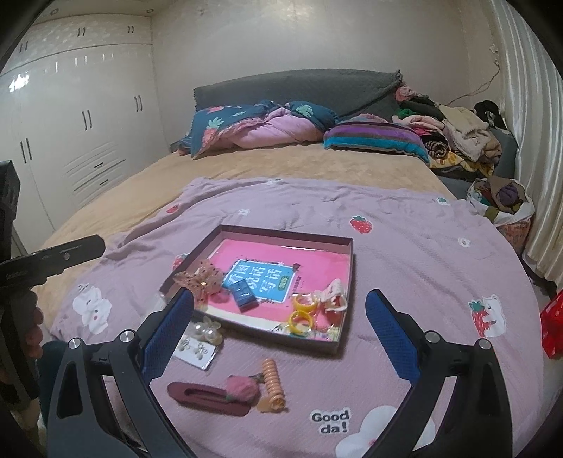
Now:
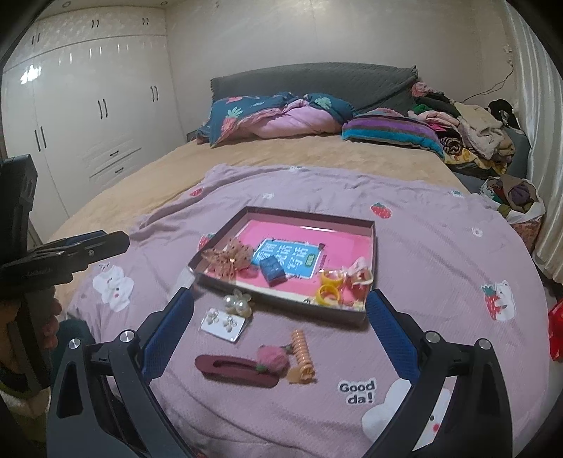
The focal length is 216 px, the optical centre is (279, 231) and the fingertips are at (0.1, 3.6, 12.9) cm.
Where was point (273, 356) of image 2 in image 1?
[241, 387]
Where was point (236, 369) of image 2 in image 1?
[207, 398]
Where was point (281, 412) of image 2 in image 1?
[253, 440]
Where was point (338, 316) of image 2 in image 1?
[310, 345]
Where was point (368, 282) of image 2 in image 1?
[343, 308]
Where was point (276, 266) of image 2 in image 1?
[246, 291]
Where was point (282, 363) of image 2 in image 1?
[251, 393]
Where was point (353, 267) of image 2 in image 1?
[327, 292]
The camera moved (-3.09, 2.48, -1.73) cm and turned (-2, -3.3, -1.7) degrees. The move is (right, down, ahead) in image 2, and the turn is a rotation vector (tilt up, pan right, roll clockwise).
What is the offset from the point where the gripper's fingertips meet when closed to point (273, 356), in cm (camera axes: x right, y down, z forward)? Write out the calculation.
Same point in image 1: (241, 387)
Lens distortion: too large to triangulate
Depth ≈ 23.4 cm
Right of the camera ≈ -0.8 cm
Down from the camera ≈ 15.3 cm
Offset = (right, down, depth) - fingertips = (-0.8, 15.3, 23.4) - (0.1, 3.6, 12.9) = (-0.9, 11.7, 10.5) cm
Between the fingers? no
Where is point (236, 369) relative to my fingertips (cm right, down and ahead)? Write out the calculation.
Same point in image 1: (207, 398)
Lens distortion: too large to triangulate
Depth ≈ 23.2 cm
Right of the camera ≈ -5.5 cm
Down from the camera ≈ 17.6 cm
Offset = (right, down, depth) - fingertips = (-5.5, 17.6, 23.2) - (0.1, 3.6, 12.9) = (-5.6, 14.0, 10.3) cm
Between the fingers? no
